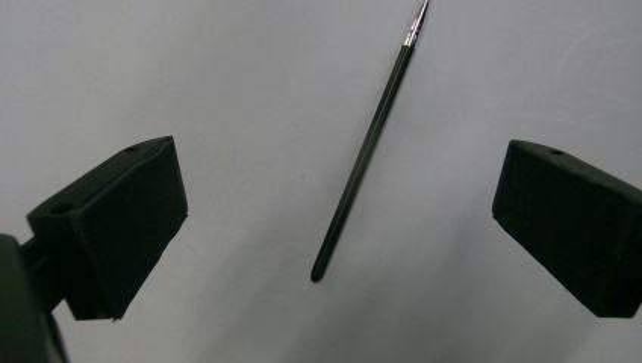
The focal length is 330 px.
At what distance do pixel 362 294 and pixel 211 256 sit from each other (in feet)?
0.241

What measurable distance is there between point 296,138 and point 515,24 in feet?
0.371

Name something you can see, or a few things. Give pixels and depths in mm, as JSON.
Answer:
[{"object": "thin black paintbrush", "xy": [367, 148], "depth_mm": 152}]

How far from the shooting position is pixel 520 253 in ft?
0.467

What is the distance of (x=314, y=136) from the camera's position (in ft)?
0.510

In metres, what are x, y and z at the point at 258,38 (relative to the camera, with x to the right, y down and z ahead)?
(-0.031, -0.071, 0.162)

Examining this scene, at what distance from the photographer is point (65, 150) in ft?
0.555

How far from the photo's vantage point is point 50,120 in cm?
17.1

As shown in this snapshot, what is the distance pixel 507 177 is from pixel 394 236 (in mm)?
66

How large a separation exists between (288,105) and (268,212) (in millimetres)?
52

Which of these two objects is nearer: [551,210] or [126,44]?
[551,210]

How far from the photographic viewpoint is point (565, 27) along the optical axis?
0.479ft

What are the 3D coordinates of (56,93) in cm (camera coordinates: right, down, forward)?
(-14.0, -4.7, 17.2)

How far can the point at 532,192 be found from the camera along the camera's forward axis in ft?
0.272

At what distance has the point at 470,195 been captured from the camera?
146 millimetres

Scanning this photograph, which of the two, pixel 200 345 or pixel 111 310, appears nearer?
pixel 111 310

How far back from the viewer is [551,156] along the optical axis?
0.079m

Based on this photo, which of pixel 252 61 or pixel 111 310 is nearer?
pixel 111 310
